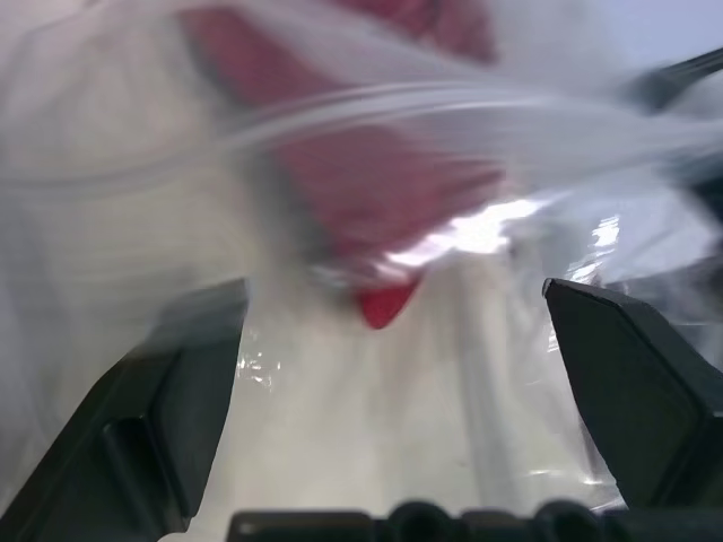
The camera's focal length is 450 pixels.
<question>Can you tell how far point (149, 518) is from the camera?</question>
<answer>6.8 cm</answer>
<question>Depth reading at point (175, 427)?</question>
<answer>6.8 cm</answer>
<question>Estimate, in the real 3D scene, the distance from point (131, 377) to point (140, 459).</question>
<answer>1.2 cm</answer>
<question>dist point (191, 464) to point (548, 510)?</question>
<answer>5.6 cm</answer>
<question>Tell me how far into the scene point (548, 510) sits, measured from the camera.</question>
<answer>5.9 cm</answer>
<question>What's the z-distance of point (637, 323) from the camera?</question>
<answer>7.4 cm</answer>
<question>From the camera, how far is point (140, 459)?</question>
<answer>6.3 cm</answer>
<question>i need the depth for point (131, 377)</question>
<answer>6.6 cm</answer>
